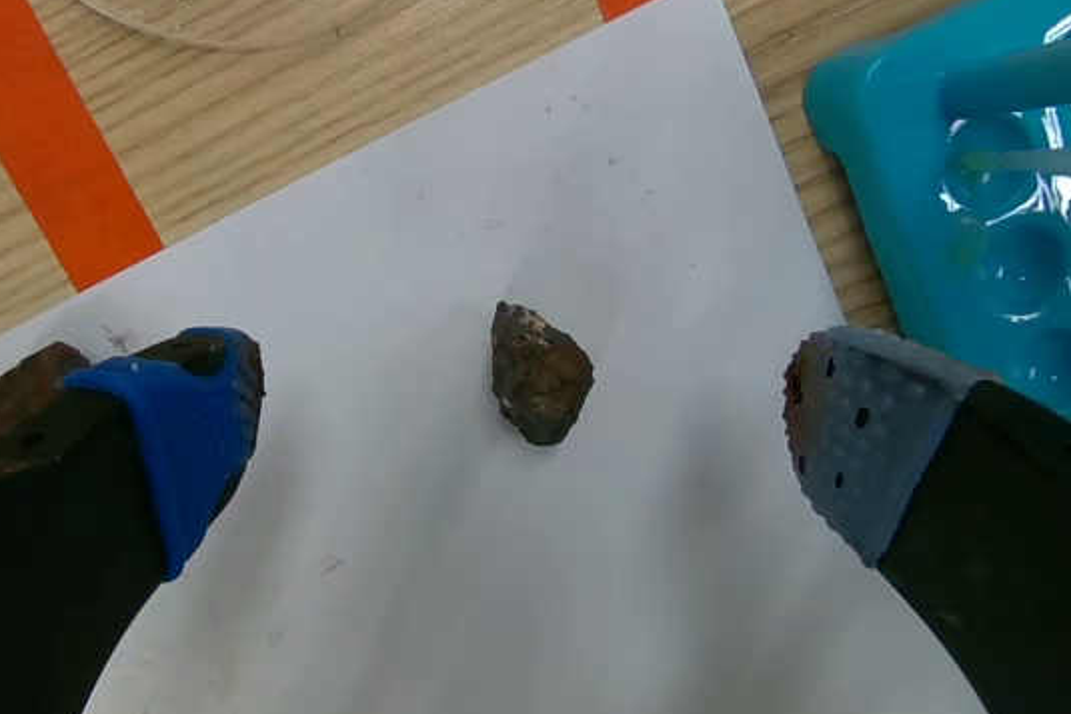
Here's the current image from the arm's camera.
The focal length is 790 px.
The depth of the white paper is 17.2 cm.
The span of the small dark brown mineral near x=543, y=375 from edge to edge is 1.9 cm.
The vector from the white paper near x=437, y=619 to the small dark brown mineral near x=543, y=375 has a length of 6.4 cm.
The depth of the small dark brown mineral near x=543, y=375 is 14.4 cm.
